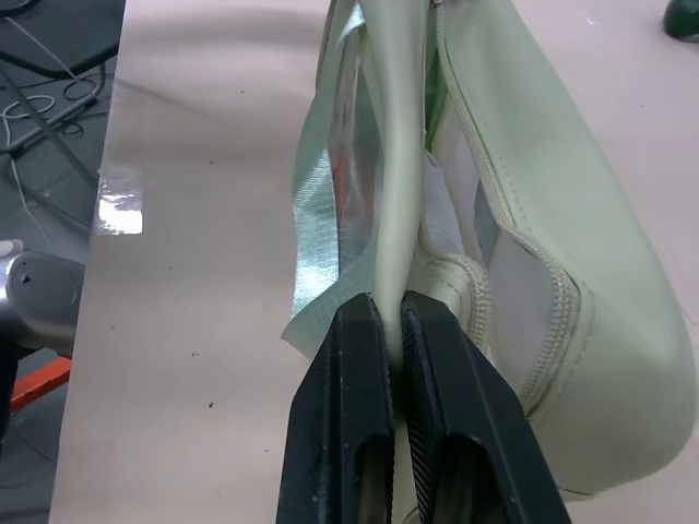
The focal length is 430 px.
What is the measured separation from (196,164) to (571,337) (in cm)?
30.0

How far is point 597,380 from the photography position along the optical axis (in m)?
0.089

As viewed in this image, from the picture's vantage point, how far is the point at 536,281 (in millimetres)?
99

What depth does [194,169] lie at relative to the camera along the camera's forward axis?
32.3 cm

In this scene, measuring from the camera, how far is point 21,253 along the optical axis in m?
0.407

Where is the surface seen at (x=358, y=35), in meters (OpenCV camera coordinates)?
(0.006, -0.089, 0.169)

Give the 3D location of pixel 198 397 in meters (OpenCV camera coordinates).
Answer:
(-0.076, 0.072, 0.225)

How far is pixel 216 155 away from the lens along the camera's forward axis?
1.097 ft

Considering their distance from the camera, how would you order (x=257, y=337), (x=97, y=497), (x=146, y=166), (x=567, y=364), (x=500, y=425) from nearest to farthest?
1. (x=500, y=425)
2. (x=567, y=364)
3. (x=97, y=497)
4. (x=257, y=337)
5. (x=146, y=166)

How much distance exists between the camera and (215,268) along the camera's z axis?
27.3 centimetres

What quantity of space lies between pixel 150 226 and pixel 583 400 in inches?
10.72

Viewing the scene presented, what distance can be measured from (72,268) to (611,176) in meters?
0.467

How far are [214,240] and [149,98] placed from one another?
0.171m

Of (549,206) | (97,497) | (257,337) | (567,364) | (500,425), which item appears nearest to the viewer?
(500,425)

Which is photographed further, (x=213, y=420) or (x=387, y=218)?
(x=213, y=420)

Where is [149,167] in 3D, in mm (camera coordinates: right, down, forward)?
(-146, -70, 320)

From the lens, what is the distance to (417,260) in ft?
0.336

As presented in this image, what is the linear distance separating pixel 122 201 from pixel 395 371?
27.8 centimetres

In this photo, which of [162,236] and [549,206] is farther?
[162,236]

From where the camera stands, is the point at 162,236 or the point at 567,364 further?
the point at 162,236

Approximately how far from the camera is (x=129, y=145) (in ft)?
1.088

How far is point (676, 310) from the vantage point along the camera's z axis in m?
0.101

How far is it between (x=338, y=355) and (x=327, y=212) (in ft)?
0.480
